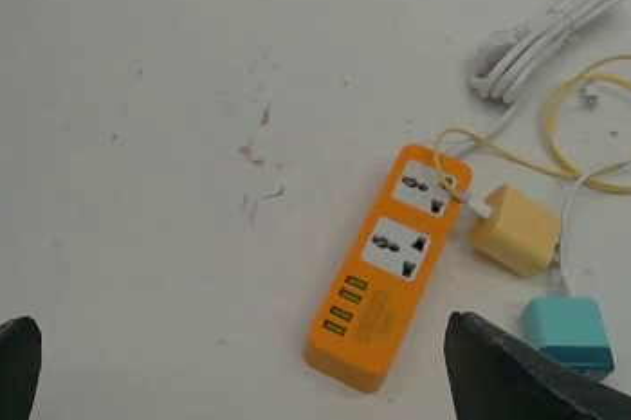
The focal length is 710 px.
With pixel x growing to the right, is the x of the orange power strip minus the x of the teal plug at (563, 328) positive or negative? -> negative
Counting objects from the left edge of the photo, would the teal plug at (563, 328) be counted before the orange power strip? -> no
